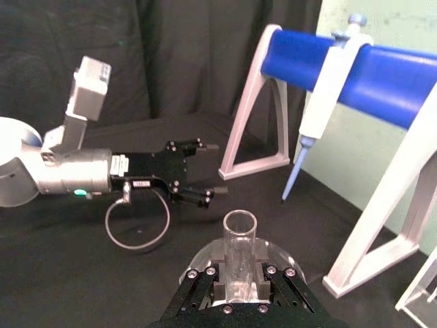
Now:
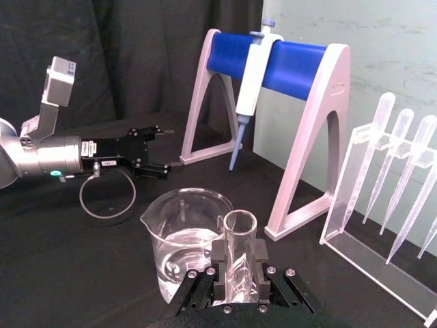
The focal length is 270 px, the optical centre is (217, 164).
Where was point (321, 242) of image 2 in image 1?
[397, 307]
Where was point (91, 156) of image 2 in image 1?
[121, 175]
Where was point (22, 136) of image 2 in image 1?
[43, 150]
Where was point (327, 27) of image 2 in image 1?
[404, 25]
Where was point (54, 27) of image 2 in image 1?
[92, 17]
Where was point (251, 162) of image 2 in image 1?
[302, 184]
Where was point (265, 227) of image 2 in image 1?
[325, 278]
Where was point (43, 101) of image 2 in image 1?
[68, 113]
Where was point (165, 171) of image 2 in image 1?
[207, 199]
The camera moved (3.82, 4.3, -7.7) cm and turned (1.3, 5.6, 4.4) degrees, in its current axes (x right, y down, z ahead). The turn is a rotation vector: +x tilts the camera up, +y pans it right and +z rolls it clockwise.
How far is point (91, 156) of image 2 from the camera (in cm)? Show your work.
In image 1: (121, 175)
Lens distortion: small
With the camera's turn undone = (121, 175) rotated by (-1.3, -5.6, -4.4) degrees = (91, 190)
Parallax in y = 190 - 156 = 34 px
Pixels from centre = 190 - 164 = 26 px
Depth = (focal length * move down - pixels from centre * move ahead) / parallax = (270 * 4.3 - 26 * (-7.7)) / 34 = (1161 - (-200.2)) / 34 = 1361.2 / 34 = 40.0 cm
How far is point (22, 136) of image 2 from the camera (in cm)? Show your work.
In image 1: (43, 150)
Lens distortion: small
With the camera's turn undone = (43, 150) rotated by (-1.3, -5.6, -4.4) degrees = (3, 171)
Parallax in y = 171 - 136 = 35 px
Pixels from centre = 171 - 164 = 7 px
Depth = (focal length * move down - pixels from centre * move ahead) / parallax = (270 * 4.3 - 7 * (-7.7)) / 35 = (1161 - (-53.9)) / 35 = 1214.9 / 35 = 34.7 cm
